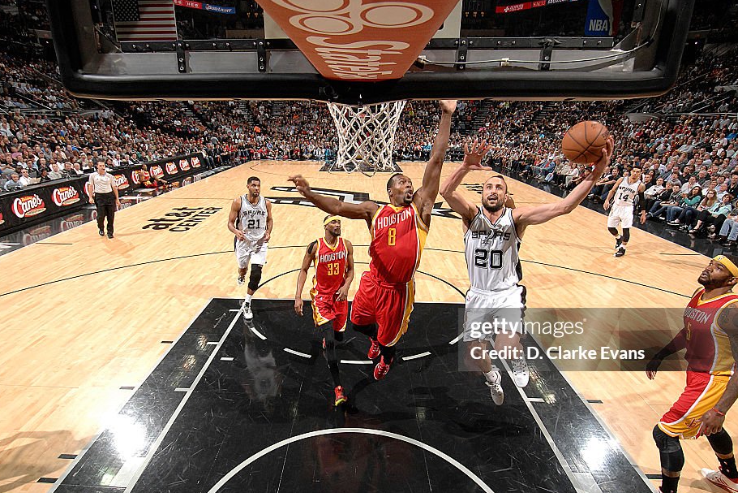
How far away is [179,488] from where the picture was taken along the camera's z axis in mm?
3236

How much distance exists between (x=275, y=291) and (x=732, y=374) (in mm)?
5749

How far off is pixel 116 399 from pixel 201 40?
3.75 metres

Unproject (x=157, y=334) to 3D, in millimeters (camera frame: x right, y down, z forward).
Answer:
(-2707, 1125, 5605)

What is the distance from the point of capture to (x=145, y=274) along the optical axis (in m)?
7.75

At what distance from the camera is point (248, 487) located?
3.24 meters

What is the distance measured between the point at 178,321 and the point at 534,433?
4.63 meters

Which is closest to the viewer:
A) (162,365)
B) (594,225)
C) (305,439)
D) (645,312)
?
(305,439)

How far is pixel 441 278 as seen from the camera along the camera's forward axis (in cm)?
787

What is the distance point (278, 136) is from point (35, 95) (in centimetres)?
1429

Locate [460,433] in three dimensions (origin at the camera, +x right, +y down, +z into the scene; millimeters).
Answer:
(807, 1649, 3808)

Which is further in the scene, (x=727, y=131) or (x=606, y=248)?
(x=727, y=131)

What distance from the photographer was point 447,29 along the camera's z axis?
197 cm

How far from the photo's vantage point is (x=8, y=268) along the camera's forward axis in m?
7.88

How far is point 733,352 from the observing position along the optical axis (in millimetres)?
2818

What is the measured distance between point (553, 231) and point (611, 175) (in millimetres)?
5063

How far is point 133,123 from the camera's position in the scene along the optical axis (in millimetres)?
24584

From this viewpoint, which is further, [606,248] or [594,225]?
[594,225]

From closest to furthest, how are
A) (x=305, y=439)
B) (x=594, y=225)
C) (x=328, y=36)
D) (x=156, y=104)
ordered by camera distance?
(x=328, y=36)
(x=305, y=439)
(x=594, y=225)
(x=156, y=104)

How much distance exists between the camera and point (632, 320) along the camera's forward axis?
625 cm

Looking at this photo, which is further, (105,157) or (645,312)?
(105,157)

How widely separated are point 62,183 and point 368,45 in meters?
12.9

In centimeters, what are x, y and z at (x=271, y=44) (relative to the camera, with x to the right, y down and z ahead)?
(-46, -96, 207)
